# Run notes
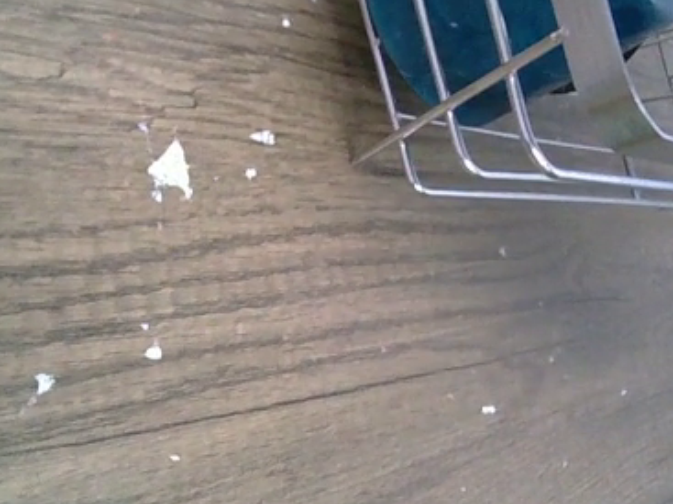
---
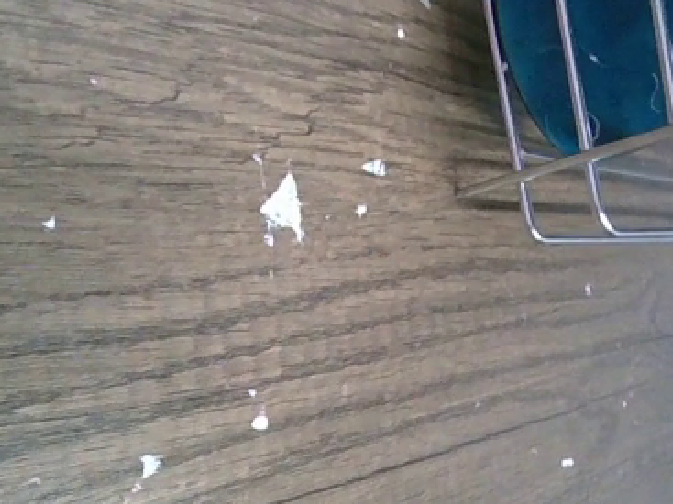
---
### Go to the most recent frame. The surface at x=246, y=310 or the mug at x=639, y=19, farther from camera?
the mug at x=639, y=19

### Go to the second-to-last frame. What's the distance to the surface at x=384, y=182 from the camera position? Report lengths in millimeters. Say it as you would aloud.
two hundred ninety-six millimetres

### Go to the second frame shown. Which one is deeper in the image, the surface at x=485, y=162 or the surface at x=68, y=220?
the surface at x=485, y=162

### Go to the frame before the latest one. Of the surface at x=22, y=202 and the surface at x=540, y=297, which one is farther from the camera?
the surface at x=540, y=297

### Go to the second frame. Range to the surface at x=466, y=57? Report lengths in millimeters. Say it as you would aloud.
two hundred seventy-nine millimetres

